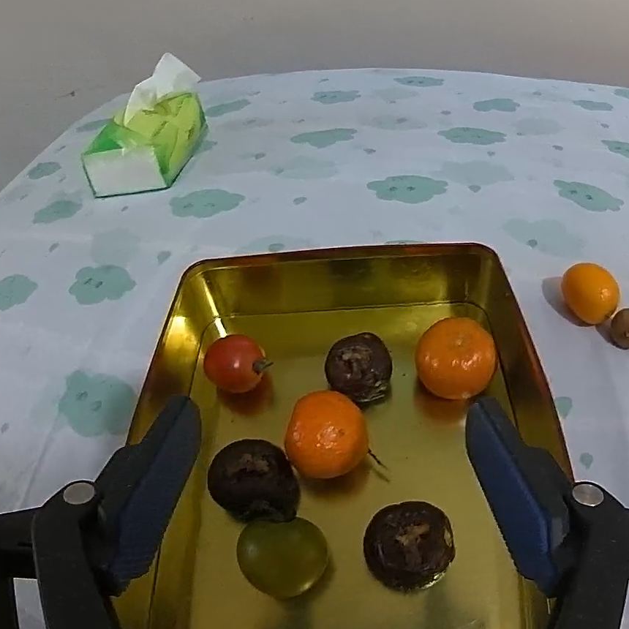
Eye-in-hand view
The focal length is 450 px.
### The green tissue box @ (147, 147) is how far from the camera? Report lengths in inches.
Around 15.2 in.

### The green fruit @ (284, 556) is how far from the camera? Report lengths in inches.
Around 5.8 in.

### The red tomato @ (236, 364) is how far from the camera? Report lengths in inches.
Around 8.8 in.

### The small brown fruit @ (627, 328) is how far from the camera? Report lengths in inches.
Around 8.7 in.

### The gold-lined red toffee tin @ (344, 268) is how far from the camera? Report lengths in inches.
Around 9.8 in.

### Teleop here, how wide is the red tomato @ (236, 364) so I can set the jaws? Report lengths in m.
Around 0.035 m.

